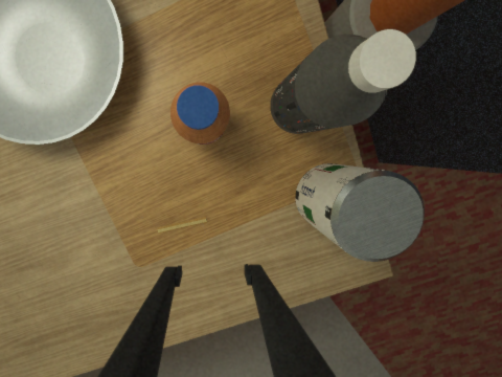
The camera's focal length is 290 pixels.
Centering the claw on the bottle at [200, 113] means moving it 0.9 centimeters to the left and 8.9 centimeters up.
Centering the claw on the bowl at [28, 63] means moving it 19.7 centimeters to the left and 15.3 centimeters up.
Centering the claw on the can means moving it 11.6 centimeters to the right and 1.7 centimeters up.
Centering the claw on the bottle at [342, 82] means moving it 8.0 centimeters to the right and 10.5 centimeters up.
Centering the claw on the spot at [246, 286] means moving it 4.2 centimeters to the right and 10.3 centimeters down.
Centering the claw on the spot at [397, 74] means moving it 10.0 centimeters to the right and 10.4 centimeters up.
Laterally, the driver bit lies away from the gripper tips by 3.4 centimeters to the left.
